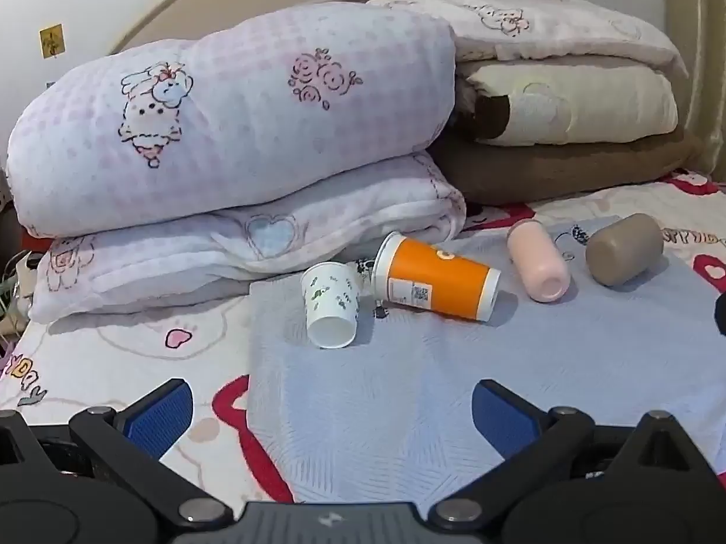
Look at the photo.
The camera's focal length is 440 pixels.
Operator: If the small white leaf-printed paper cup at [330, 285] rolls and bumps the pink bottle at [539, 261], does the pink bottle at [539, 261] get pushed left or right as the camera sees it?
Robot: Right.
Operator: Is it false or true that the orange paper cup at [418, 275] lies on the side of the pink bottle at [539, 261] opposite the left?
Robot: False.
